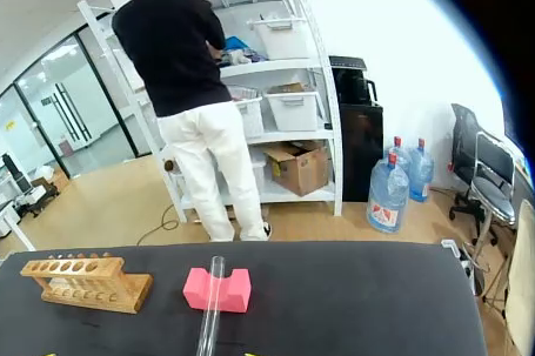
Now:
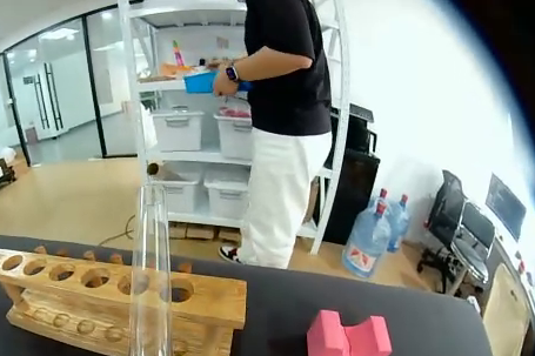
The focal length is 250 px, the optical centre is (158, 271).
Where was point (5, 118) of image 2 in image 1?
[34, 140]
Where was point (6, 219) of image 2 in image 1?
[56, 232]
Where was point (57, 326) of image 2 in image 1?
[64, 296]
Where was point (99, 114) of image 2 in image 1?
[121, 118]
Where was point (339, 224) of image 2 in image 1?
[360, 182]
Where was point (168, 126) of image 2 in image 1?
hidden
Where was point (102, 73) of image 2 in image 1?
[112, 80]
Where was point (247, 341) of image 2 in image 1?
[157, 293]
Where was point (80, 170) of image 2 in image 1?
[118, 173]
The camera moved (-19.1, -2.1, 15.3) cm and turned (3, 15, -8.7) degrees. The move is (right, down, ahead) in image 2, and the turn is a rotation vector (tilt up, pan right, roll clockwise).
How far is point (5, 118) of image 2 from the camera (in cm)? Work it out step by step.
Same point in image 1: (34, 140)
Lens distortion: too large to triangulate
Estimated depth: about 302.6 cm
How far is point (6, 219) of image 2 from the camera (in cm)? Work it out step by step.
Same point in image 1: (56, 232)
Lens distortion: too large to triangulate
Estimated depth: about 220.9 cm
